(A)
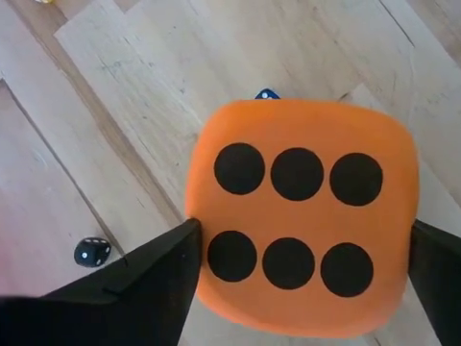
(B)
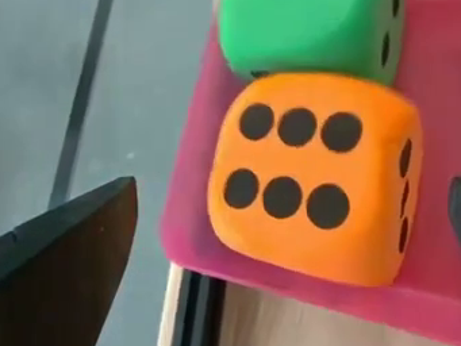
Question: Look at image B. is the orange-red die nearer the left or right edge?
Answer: right

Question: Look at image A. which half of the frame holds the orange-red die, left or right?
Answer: right

